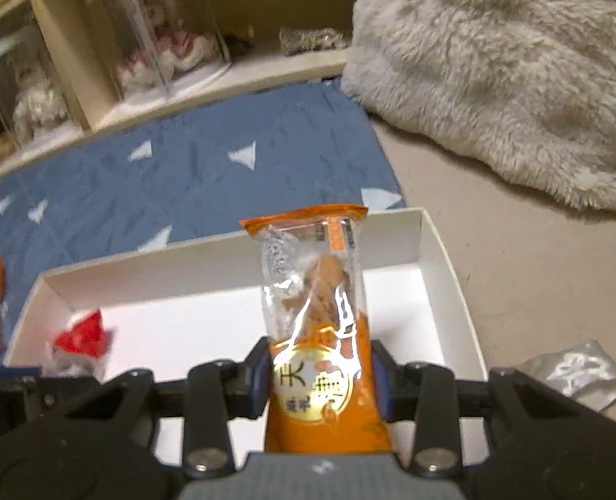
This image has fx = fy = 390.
**Question:** Less than 30 cm from the camera: is that where the spot at pixel (125, 166) is? (Y/N)
**Answer:** N

**Question:** Distance of the spot at pixel (251, 201) relative to the spot at pixel (381, 249)?
**Answer:** I'd say 13.8 cm.

**Question:** Estimate depth: the spot at pixel (381, 249).
**Answer:** About 26.9 cm.

**Question:** what depth is the spot at pixel (201, 301) at
**Answer:** I'd estimate 29.0 cm.

